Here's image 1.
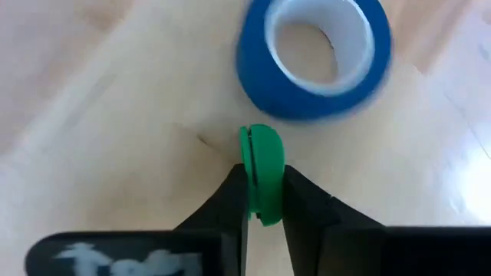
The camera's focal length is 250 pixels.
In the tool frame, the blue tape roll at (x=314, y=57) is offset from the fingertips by 1 in to the right, 2 in up and 1 in forward.
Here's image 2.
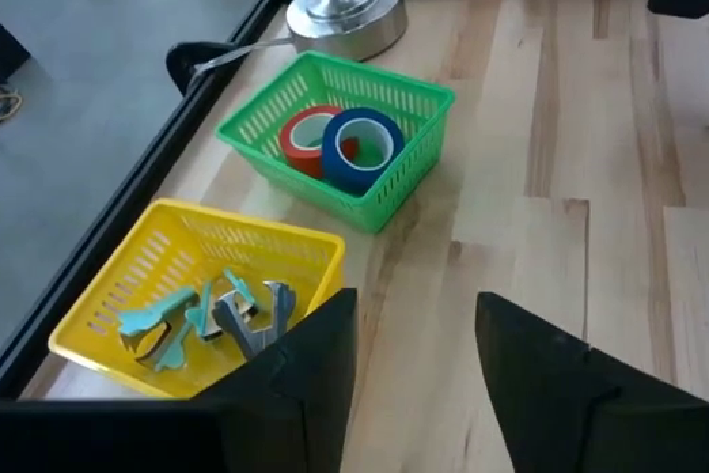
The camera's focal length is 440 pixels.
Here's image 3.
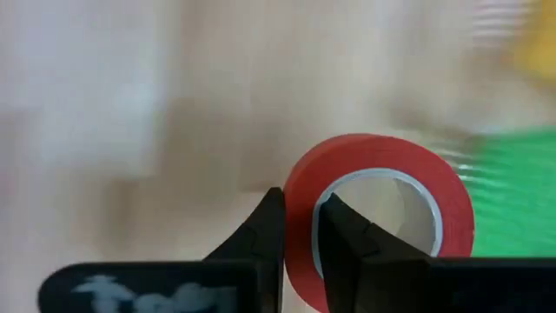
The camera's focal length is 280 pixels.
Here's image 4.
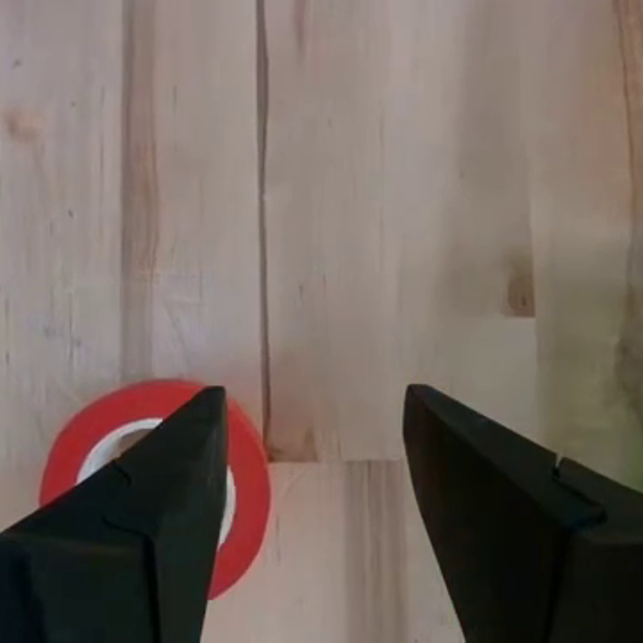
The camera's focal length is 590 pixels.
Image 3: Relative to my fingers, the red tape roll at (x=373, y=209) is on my right.
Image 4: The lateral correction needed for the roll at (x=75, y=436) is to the left.
